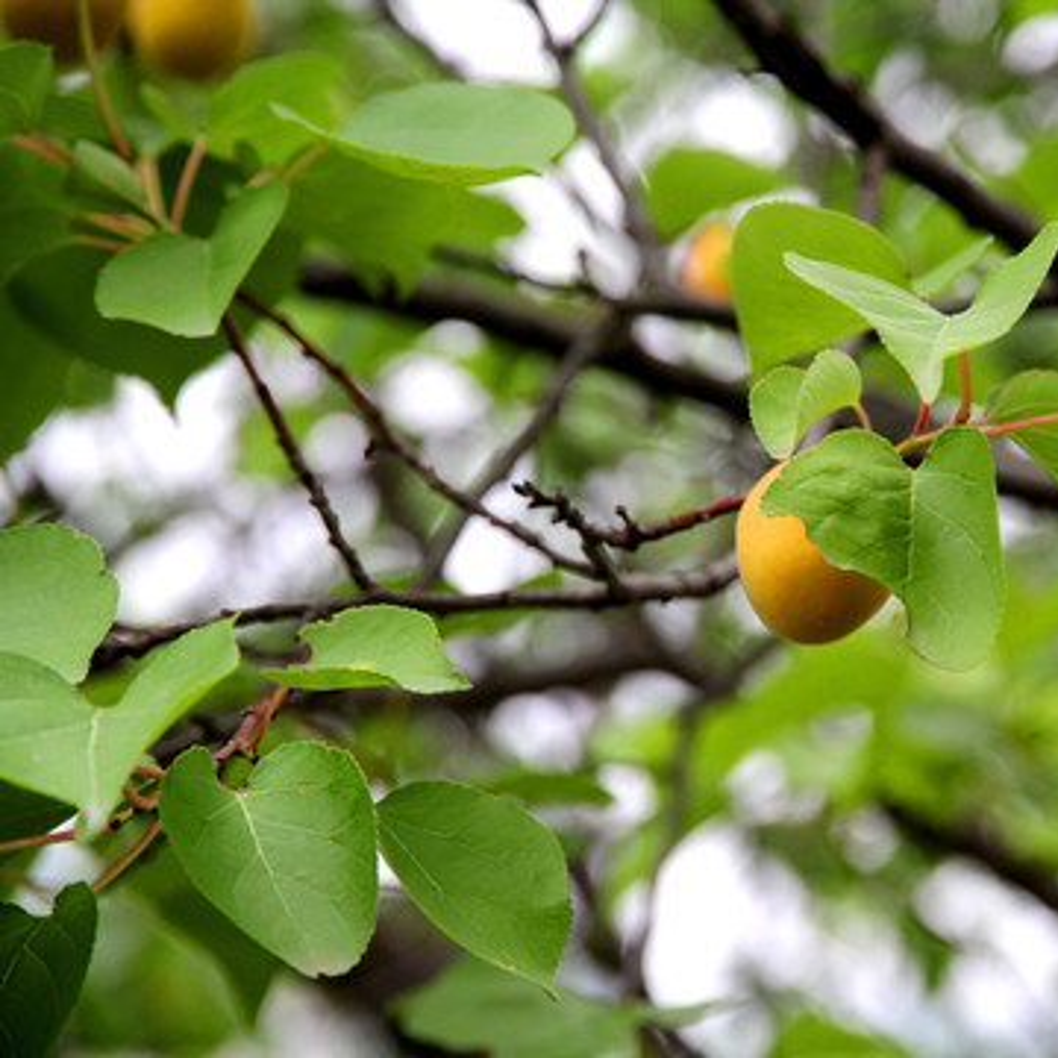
Prompt: Can you estimate how wide the apricot tree branch near [298, 459] actually is? Use mm.
Response: 3 mm

Prompt: To grasp the brown branch near [448, 603], what opening width is needed? Use mm.
Response: 6 mm

Prompt: distance from camera to the brown branch near [448, 603]? Use mm.
Response: 549 mm

